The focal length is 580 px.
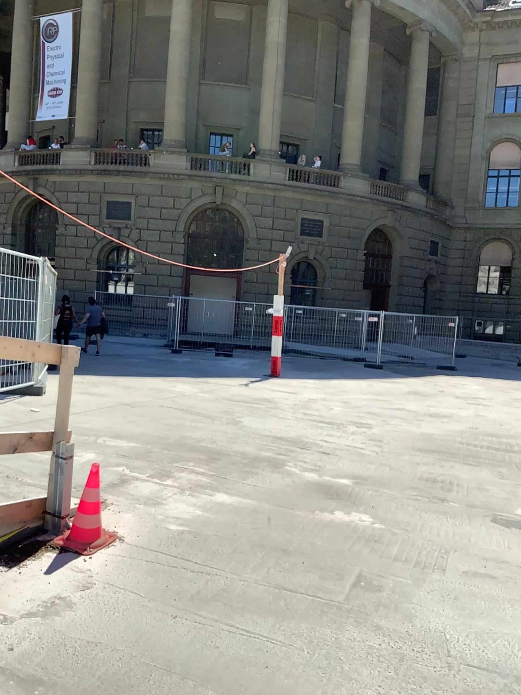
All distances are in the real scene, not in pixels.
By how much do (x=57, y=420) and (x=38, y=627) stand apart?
127cm

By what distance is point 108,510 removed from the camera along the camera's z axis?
3.88m

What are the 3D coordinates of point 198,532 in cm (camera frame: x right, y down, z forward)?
(-40, 117, 365)

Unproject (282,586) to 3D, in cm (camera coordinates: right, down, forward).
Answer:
(11, 126, 304)

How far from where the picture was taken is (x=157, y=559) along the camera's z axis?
129 inches

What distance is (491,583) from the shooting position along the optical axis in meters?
3.21

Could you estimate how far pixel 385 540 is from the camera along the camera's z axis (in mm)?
3641

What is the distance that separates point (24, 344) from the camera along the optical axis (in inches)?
132

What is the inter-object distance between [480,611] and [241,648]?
4.10 feet

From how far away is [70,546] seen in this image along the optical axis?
3.32 meters

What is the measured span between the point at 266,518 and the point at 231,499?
0.37 m

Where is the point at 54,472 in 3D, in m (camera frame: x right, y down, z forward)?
(-1.27, 0.78, 3.55)

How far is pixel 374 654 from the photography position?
2.53 metres

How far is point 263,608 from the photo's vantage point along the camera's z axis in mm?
2834

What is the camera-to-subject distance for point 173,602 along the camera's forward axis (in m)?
2.85
